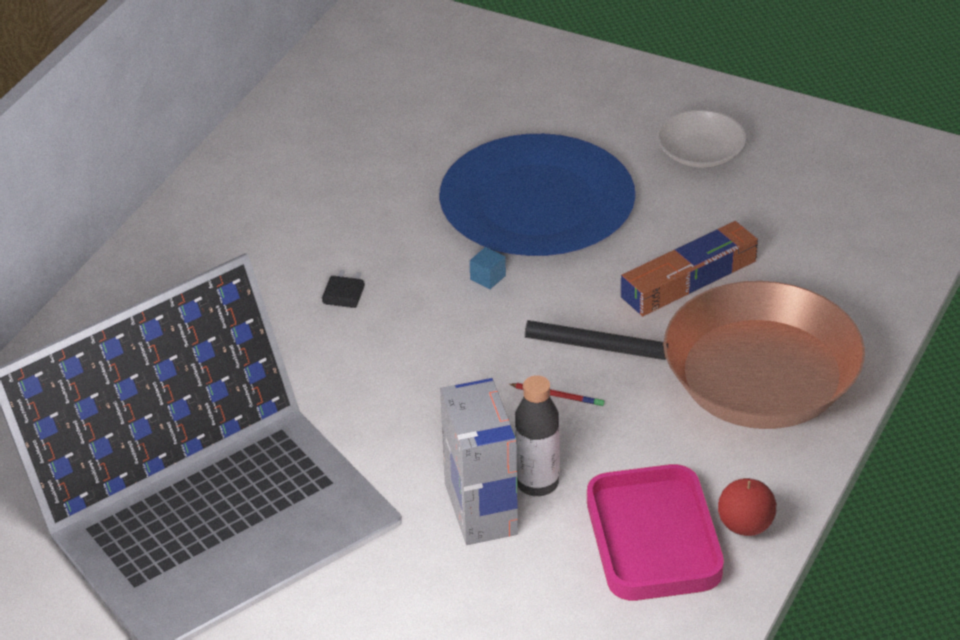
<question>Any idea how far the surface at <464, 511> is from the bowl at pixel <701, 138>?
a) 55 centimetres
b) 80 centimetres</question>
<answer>b)</answer>
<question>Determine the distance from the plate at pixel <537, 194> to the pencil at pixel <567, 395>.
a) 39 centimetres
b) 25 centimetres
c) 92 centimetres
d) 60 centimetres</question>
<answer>a)</answer>
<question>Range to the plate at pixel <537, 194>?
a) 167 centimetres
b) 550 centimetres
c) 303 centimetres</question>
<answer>c)</answer>
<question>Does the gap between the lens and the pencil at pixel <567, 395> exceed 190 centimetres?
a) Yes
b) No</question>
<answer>a)</answer>
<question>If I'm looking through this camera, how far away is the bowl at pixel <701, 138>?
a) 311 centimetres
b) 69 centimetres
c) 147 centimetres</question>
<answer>a)</answer>
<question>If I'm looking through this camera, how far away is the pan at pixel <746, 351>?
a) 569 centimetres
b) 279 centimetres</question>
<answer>b)</answer>
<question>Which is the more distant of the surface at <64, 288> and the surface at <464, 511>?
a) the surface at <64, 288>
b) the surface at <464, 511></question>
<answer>a)</answer>
